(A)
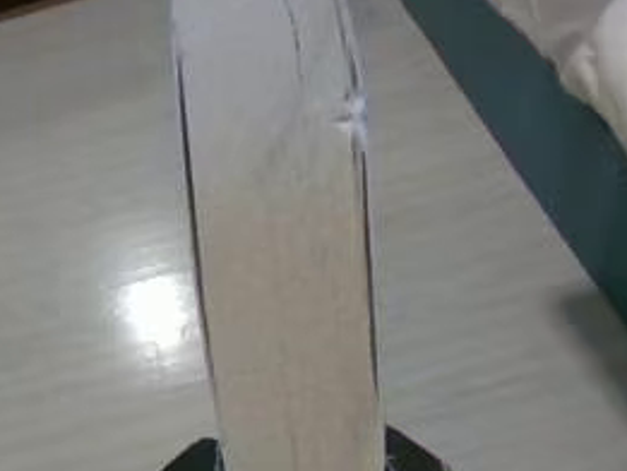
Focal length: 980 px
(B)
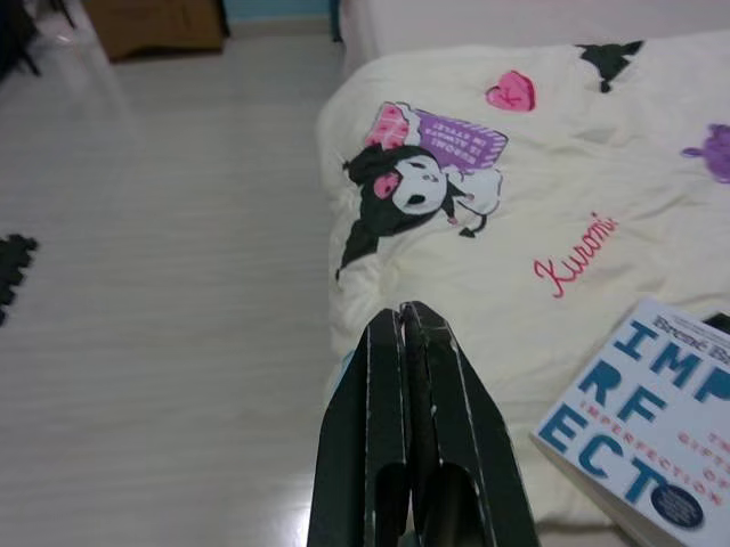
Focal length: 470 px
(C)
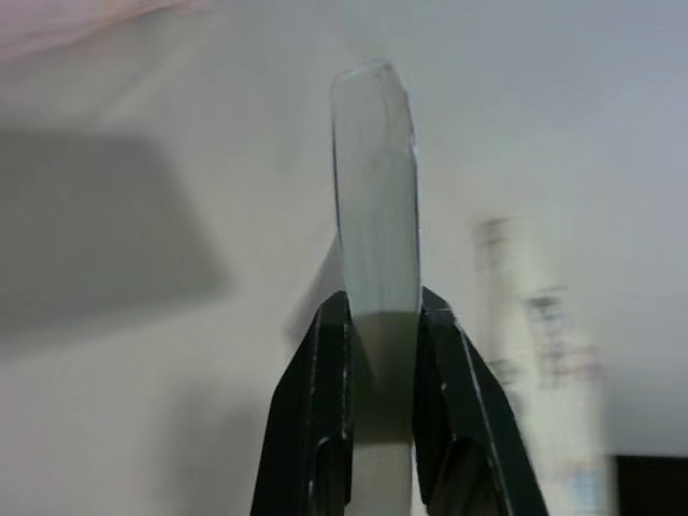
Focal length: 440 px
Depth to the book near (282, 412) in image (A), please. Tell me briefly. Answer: Depth: 8.0cm.
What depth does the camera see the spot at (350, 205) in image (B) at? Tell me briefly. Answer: 61.2cm, roughly.
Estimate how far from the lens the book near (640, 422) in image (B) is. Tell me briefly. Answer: Around 38.8cm.
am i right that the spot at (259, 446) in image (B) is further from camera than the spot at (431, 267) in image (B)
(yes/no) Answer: yes
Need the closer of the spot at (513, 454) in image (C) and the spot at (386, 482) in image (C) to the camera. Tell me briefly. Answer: The spot at (513, 454) in image (C), it seems.
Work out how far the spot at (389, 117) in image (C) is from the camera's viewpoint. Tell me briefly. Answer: Depth: 8.5cm.
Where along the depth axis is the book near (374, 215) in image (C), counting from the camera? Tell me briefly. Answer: 8.2cm from the camera.
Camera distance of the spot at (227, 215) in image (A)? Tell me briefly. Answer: 8.6cm.
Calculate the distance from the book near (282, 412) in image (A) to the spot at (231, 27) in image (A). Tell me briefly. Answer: Roughly 3.5cm.
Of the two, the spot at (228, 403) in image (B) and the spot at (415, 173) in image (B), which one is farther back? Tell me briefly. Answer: Looks like the spot at (228, 403) in image (B).
